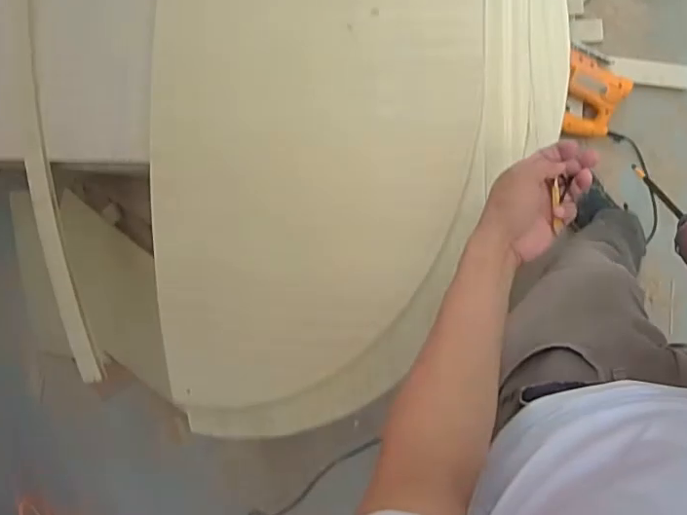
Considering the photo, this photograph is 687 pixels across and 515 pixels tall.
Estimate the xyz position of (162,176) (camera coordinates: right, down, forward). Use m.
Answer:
(-0.297, -0.116, 0.936)

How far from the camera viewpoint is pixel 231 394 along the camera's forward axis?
0.983 m

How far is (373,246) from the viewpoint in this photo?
32.77 inches

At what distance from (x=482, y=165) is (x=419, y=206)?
101 mm

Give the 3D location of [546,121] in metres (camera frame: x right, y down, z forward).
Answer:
(0.274, -0.184, 0.765)

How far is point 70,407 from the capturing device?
77.08 inches

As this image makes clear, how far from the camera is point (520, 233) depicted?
0.556 m

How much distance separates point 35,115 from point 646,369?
115.5cm

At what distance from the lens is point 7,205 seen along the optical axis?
6.110 ft

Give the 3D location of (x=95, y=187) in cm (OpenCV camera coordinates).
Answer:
(-74.7, -16.5, 167.2)

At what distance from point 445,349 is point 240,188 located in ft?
1.593

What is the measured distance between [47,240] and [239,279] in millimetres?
480

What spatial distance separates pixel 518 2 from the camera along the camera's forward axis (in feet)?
2.395

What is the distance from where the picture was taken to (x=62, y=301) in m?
1.112

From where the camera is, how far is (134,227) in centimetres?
161.8

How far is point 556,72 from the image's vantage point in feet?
2.450
